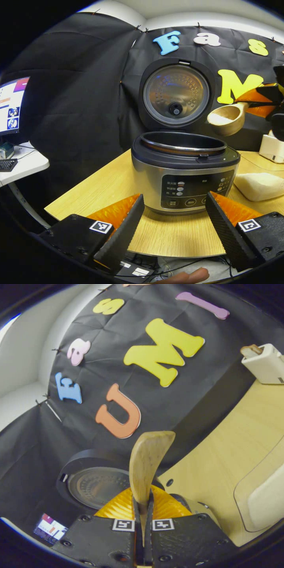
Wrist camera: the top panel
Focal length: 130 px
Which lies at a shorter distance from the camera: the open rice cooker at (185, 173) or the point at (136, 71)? The open rice cooker at (185, 173).
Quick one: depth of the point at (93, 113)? 30.8 inches.
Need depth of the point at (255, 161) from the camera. 17.0 inches.
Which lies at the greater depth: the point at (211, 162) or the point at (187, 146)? The point at (187, 146).
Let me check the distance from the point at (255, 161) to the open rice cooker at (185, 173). 22.8 inches.
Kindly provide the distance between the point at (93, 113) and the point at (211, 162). 31.4 inches.
